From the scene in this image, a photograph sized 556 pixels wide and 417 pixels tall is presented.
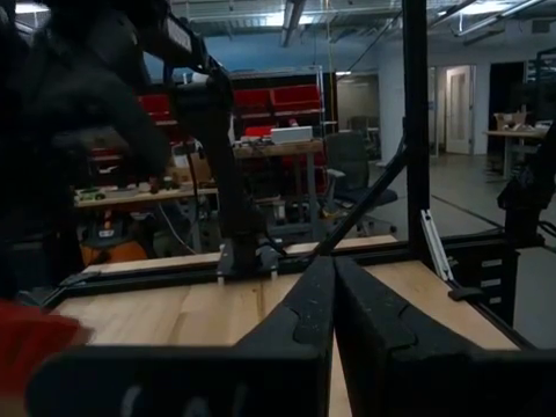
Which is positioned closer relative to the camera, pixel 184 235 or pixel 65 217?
pixel 65 217

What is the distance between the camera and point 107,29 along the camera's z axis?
0.257m

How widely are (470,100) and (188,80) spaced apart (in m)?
5.434

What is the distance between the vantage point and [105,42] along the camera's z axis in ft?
0.835

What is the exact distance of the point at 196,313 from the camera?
2.156 ft

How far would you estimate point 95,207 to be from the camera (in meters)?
2.931

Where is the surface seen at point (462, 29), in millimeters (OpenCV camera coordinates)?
(2507, -2428, 4907)

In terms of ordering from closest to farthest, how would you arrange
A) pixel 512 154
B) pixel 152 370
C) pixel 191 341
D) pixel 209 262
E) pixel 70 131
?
pixel 152 370 < pixel 70 131 < pixel 191 341 < pixel 209 262 < pixel 512 154

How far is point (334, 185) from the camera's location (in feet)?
11.264

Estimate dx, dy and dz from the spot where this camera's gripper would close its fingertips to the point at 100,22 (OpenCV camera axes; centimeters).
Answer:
(-13.5, -14.3, 14.7)

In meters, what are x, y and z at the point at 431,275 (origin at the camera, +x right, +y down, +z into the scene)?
(0.301, 0.131, 0.713)

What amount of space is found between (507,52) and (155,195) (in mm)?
4938

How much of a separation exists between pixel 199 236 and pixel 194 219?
0.520ft

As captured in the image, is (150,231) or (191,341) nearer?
(191,341)

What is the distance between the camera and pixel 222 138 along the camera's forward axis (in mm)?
591

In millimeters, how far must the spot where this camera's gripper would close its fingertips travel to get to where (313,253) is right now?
707

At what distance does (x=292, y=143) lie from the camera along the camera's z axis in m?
2.772

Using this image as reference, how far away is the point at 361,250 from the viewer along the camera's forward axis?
0.830 m

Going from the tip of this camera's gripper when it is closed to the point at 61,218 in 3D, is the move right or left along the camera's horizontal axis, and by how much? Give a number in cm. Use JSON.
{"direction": "left", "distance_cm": 13.8}

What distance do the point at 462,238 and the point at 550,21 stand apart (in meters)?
5.722

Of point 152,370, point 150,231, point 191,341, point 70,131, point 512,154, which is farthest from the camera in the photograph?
point 512,154

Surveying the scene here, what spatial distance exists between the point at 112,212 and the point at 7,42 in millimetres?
3072

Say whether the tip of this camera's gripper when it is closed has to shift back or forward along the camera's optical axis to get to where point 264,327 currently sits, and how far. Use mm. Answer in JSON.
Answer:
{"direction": "back", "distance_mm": 43}

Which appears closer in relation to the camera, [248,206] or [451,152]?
[248,206]

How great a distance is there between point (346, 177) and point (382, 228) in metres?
0.575

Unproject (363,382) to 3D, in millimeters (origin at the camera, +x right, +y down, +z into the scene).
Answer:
(17, 34, 72)

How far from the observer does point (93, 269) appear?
92.0 cm
